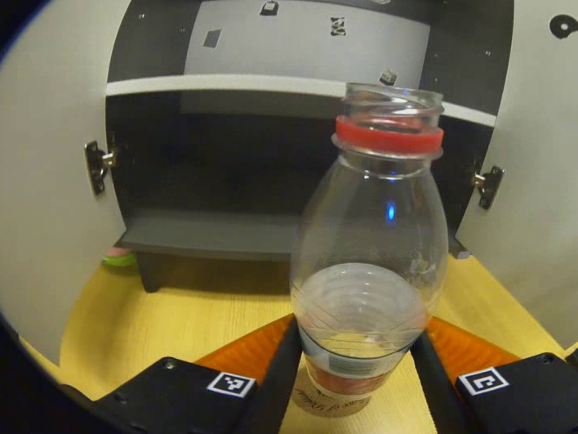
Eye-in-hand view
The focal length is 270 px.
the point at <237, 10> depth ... 0.35 m
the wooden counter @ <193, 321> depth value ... 0.33 m
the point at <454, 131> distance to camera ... 0.31 m
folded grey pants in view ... nope
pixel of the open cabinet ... <291, 42>
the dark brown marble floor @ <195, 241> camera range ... no dark brown marble floor in this image
